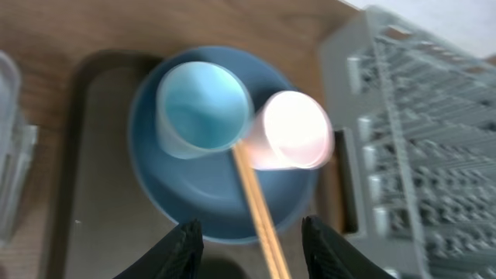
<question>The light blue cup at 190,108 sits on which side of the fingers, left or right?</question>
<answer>Left.</answer>
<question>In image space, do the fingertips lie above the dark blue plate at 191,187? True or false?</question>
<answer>False.</answer>
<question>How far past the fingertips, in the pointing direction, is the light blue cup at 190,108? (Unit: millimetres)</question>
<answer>Approximately 199 mm.</answer>
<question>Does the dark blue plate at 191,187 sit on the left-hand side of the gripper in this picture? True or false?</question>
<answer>True.</answer>
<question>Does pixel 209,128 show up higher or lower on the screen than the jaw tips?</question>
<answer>Higher.</answer>
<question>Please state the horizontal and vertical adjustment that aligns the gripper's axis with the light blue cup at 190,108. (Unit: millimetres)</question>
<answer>Left by 67 mm; down by 20 mm.</answer>
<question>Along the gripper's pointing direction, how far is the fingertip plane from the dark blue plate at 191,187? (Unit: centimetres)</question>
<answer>Approximately 14.6 cm.</answer>
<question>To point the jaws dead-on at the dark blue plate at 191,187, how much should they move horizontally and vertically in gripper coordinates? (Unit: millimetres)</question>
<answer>Left by 61 mm; down by 90 mm.</answer>
